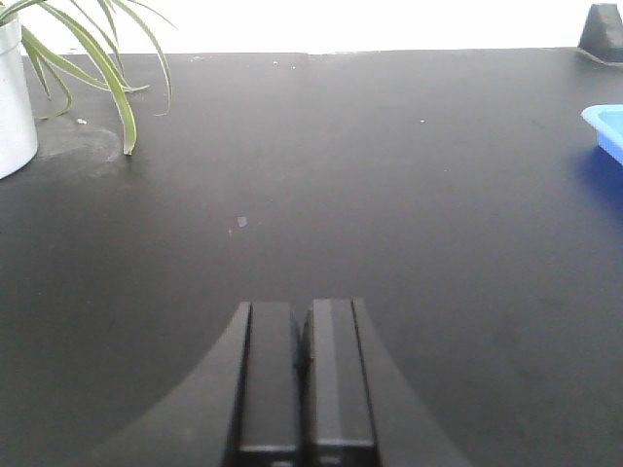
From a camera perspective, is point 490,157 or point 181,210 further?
point 490,157

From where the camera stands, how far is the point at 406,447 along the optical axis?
7.1cm

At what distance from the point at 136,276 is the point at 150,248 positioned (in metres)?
0.032

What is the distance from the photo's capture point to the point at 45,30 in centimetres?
81.0

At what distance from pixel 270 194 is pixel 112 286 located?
0.157m

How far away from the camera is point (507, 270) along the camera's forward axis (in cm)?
34.3

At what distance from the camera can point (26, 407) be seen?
25.7 centimetres

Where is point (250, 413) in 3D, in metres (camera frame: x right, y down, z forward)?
(-0.009, 0.035, 0.084)

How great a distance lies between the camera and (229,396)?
8.3 centimetres

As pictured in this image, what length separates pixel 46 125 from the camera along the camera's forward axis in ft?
1.835

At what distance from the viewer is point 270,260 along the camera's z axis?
35.6 cm

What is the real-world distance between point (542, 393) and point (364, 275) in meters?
0.127

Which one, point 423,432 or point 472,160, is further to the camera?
point 472,160

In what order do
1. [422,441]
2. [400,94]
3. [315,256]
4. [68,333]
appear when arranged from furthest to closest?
[400,94], [315,256], [68,333], [422,441]

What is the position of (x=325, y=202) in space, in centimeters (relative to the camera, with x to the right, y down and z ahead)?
(2.2, -0.9, 41.8)

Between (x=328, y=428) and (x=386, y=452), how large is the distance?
12 millimetres

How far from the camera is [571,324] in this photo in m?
0.301

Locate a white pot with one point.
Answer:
(12, 97)
